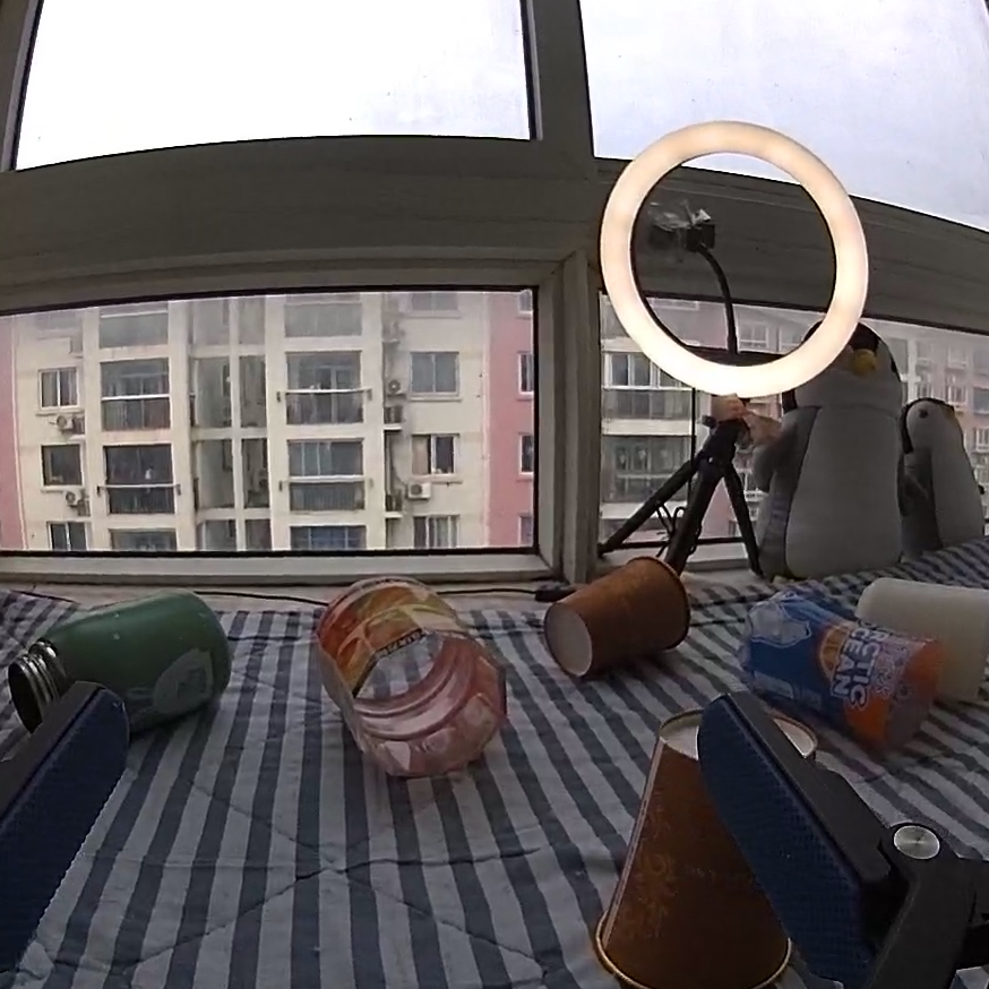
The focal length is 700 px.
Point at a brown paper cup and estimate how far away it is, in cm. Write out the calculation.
Location: (634, 612)
Endpoints: (603, 577), (630, 659)
Span in pixels = sqrt((630 - 603)**2 + (659 - 577)**2) = 86 px
Real span ~ 6.0 cm
Distance from the camera = focal length * real span / span in pixels = 700 * 6.0 / 86 = 48.8 cm
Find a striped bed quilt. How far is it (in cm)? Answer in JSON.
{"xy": [287, 925], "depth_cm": 22.2}
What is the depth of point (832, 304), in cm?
52.7
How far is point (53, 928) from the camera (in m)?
0.199
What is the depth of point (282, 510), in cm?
77.3
